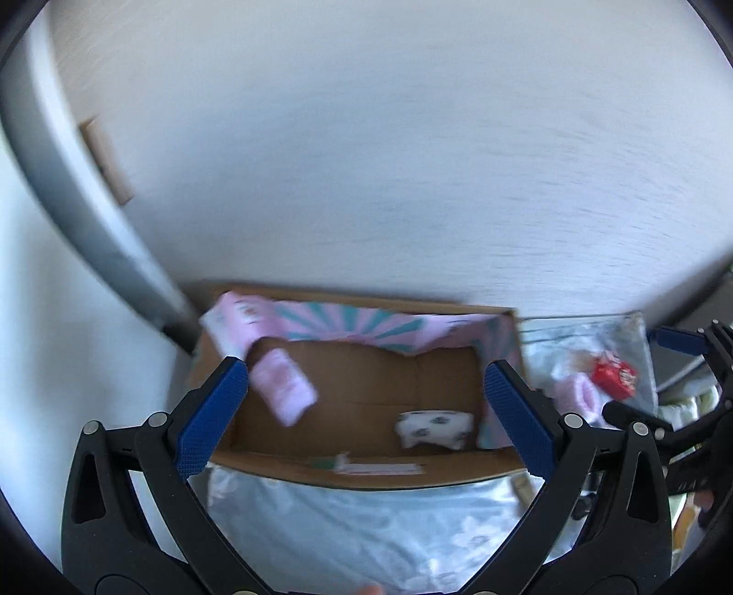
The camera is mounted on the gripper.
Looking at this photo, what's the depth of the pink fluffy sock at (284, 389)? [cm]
32.1 cm

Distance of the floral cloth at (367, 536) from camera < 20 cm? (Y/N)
N

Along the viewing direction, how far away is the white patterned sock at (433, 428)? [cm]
30.4 cm

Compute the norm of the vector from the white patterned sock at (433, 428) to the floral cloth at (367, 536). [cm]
16.4 cm

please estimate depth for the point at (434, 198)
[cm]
21.7 cm

